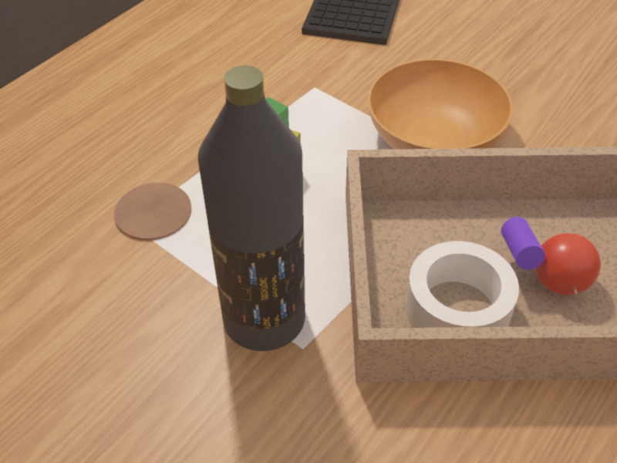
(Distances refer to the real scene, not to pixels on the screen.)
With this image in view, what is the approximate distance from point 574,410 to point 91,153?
65.4 cm

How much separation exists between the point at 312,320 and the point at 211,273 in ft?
0.426

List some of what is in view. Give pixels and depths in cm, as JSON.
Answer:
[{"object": "coaster", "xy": [153, 211], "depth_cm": 91.6}]

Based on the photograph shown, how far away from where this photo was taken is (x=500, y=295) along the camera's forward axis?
2.526ft

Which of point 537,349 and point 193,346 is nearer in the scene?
point 537,349

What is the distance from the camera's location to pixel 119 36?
116.9 cm

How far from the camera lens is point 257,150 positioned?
605mm

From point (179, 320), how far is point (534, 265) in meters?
0.378

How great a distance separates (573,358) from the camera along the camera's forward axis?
2.407 ft

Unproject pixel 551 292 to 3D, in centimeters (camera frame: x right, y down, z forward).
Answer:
(26.4, 6.6, 83.3)

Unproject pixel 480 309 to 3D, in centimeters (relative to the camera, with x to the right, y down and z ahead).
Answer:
(18.4, 8.3, 81.8)

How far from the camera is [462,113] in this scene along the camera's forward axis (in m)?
1.025

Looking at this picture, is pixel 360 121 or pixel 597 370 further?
pixel 360 121

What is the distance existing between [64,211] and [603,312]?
62.5cm

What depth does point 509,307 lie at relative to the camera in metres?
0.760

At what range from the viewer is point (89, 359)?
784 mm

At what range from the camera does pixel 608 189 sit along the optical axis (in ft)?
3.001

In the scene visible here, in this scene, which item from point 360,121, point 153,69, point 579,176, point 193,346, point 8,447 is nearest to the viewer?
point 8,447
